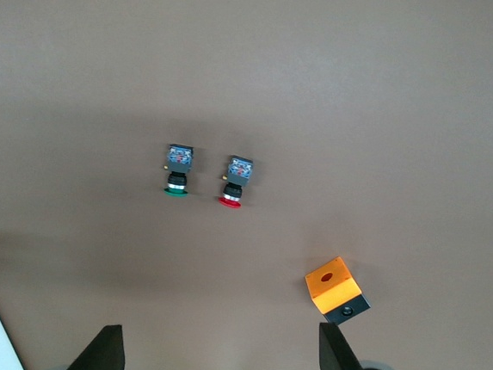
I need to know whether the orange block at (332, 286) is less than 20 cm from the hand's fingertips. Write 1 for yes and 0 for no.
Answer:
0
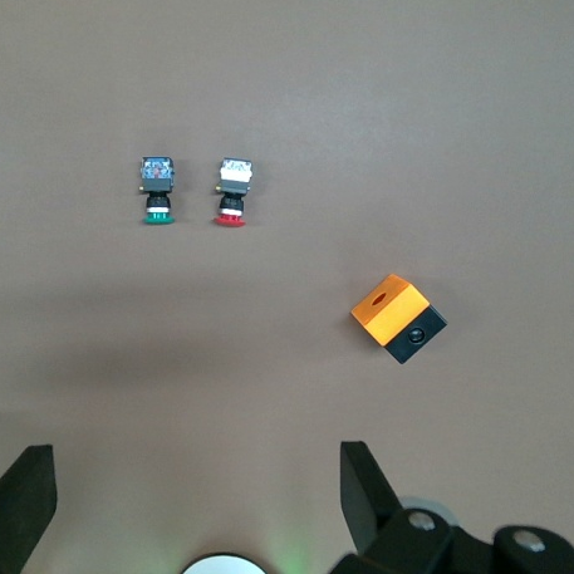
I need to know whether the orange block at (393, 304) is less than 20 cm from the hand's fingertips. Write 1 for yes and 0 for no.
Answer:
0
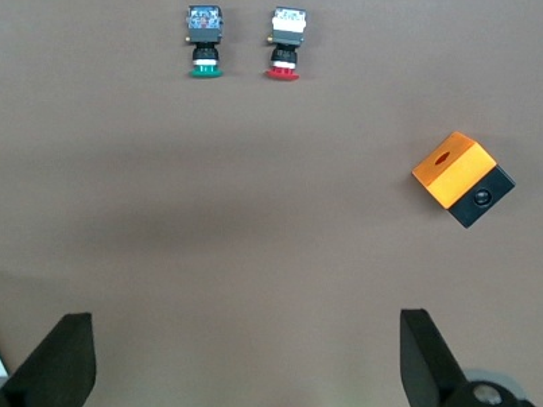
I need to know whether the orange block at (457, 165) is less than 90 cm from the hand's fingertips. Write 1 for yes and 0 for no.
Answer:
1
